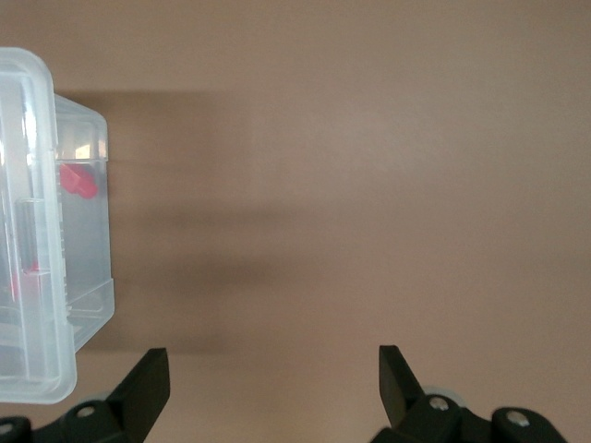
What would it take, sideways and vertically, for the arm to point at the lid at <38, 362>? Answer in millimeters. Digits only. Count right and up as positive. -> -282, -125
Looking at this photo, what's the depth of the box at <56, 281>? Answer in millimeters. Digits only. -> 382
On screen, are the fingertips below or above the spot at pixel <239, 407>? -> above
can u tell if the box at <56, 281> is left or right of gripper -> left
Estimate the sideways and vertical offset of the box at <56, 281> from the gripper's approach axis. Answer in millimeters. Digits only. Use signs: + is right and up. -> -248, -29
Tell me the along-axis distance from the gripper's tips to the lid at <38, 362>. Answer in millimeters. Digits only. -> 228
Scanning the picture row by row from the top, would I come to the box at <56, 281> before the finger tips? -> yes
